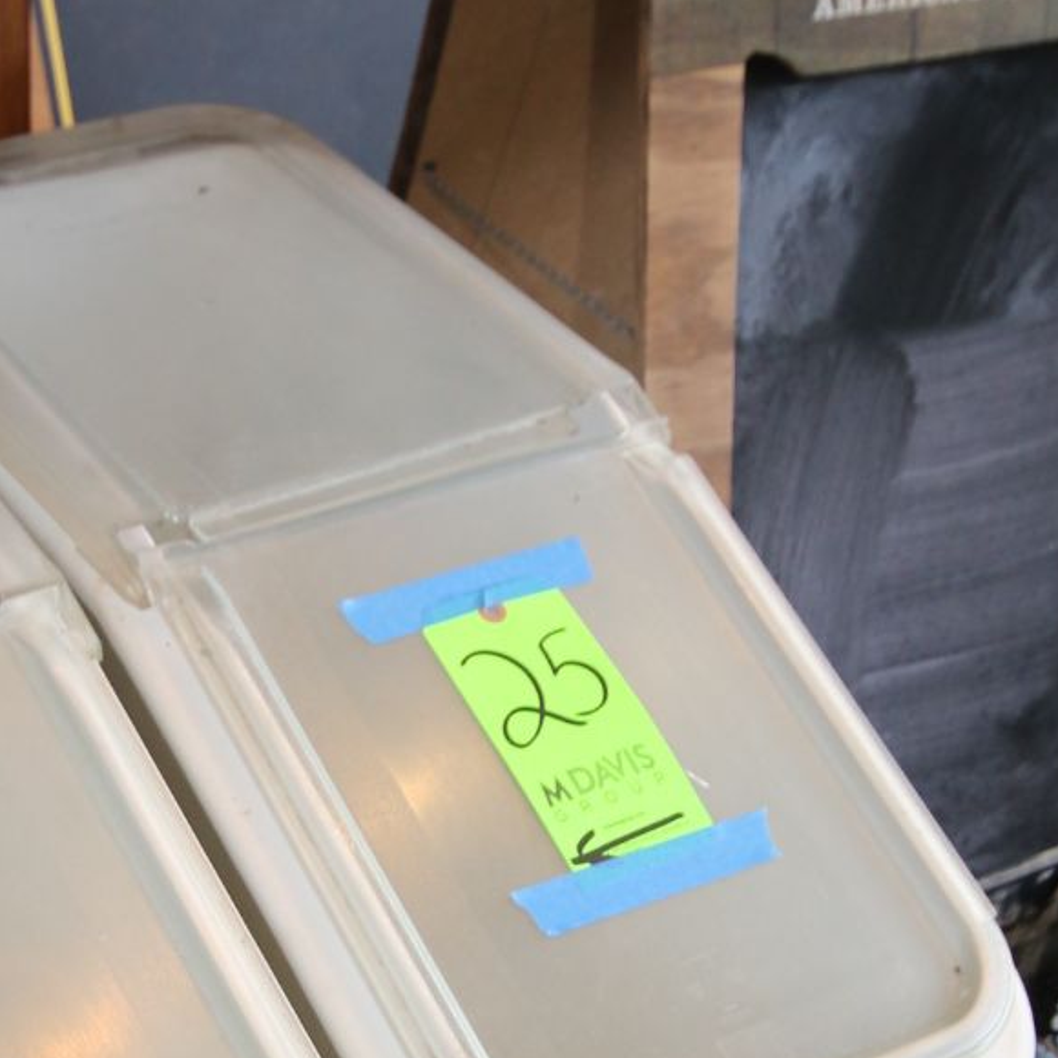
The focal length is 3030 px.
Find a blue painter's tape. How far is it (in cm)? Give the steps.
Location: (466, 591)
Endpoints: (343, 615), (586, 557)
Apparent size = √((586 − 343)² + (615 − 557)²) = 250 px
Actual size ≈ 10.8 cm
Distance = focal length × actual size ÷ apparent size = 3030 × 10.8 ÷ 250 = 130.9 cm
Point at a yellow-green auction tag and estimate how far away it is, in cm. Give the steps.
Location: (568, 728)
Endpoints: (477, 615), (659, 840)
Apparent size = √((659 − 477)² + (840 − 615)²) = 289 px
Actual size ≈ 12.4 cm
Distance = focal length × actual size ÷ apparent size = 3030 × 12.4 ÷ 289 = 130.0 cm
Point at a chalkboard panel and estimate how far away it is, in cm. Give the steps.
Location: (1009, 402)
Endpoints: (1002, 865), (1016, 51)
Apparent size = √((1016 − 1002)² + (865 − 51)²) = 814 px
Actual size ≈ 47.2 cm
Distance = focal length × actual size ÷ apparent size = 3030 × 47.2 ÷ 814 = 175.7 cm
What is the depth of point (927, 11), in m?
1.591
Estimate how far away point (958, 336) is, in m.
1.726
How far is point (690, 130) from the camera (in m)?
1.551
